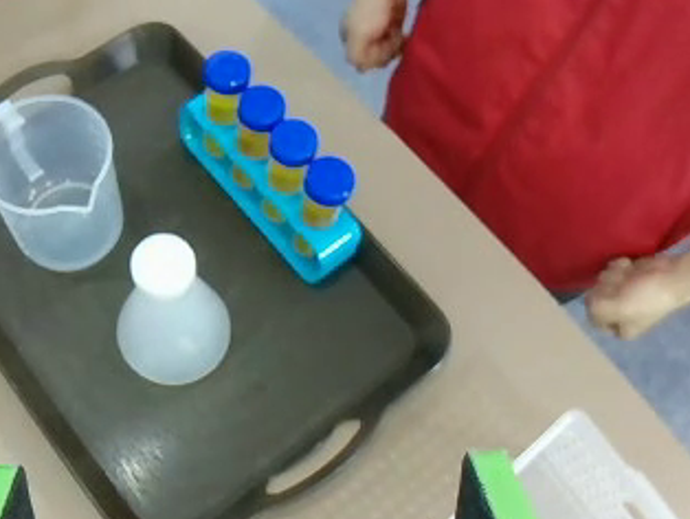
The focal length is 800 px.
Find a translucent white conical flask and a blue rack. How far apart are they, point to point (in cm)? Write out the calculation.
Translucent white conical flask: at (172, 328), depth ≈ 52.1 cm
Blue rack: at (332, 245), depth ≈ 57.2 cm
Offset in the image plane ≈ 12.4 cm
Depth offset = 57.2 − 52.1 = 5.1 cm
Total distance = √(offset in the image plane² + depth offset²) = √(12.4² + 5.1²) = 13.4 cm
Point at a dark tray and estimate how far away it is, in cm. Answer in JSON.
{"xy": [176, 465], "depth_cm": 55.9}
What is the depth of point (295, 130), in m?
0.540
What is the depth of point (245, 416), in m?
0.575
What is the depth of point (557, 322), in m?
0.611
